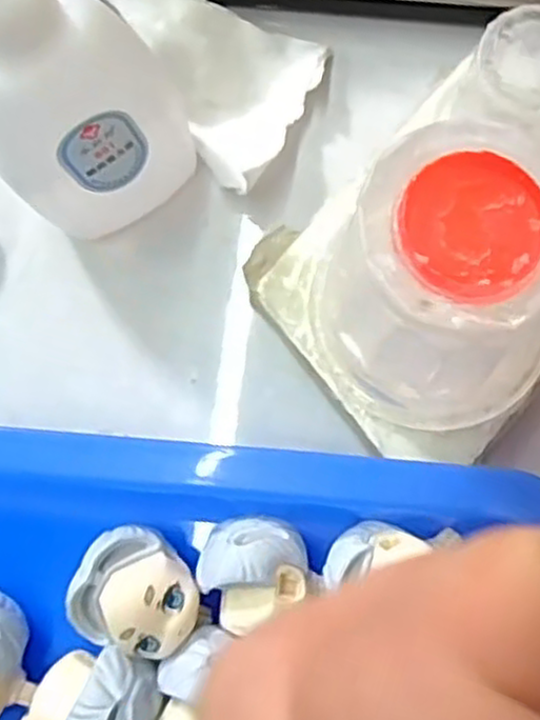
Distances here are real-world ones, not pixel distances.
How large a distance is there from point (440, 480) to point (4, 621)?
0.096 metres

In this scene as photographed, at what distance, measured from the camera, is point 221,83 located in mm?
206

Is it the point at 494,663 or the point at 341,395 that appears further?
the point at 341,395

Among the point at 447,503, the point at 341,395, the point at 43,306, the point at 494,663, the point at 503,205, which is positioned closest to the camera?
the point at 494,663

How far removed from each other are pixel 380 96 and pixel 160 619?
14.4 centimetres

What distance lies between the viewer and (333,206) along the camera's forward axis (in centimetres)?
19.2

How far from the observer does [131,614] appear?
162mm

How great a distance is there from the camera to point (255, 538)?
6.47 inches

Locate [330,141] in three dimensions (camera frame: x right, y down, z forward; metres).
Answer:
(0.017, -0.061, 0.206)

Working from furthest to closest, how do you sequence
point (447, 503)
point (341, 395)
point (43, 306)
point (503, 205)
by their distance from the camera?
1. point (43, 306)
2. point (341, 395)
3. point (447, 503)
4. point (503, 205)

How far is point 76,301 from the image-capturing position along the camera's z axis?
20.6cm

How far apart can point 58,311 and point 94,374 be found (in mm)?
20

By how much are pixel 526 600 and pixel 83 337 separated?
0.161m

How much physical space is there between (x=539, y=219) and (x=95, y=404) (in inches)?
4.77

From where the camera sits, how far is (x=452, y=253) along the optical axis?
130 millimetres

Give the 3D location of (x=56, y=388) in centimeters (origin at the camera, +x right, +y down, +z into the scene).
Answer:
(-5.4, 0.7, 20.2)

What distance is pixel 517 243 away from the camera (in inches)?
5.04

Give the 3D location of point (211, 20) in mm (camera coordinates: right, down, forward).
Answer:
(-16, -91, 198)

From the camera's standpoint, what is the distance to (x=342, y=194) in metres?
0.193

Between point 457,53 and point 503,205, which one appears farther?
point 457,53

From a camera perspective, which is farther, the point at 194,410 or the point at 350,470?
the point at 194,410

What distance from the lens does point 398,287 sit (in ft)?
0.418

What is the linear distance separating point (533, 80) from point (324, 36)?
75mm
